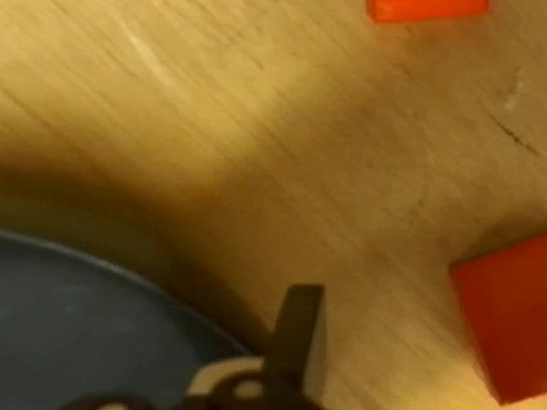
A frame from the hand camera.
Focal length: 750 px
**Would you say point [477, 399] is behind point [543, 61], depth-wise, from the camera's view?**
Yes

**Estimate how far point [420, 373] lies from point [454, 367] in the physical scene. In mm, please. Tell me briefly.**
Around 11 mm.

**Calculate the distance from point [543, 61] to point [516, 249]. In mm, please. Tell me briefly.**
Straight line: 54 mm.

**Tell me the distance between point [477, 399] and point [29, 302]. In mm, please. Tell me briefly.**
That's roughly 137 mm.

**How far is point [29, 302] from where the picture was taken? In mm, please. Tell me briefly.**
About 213 mm.

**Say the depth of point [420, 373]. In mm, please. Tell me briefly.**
Its depth is about 231 mm.

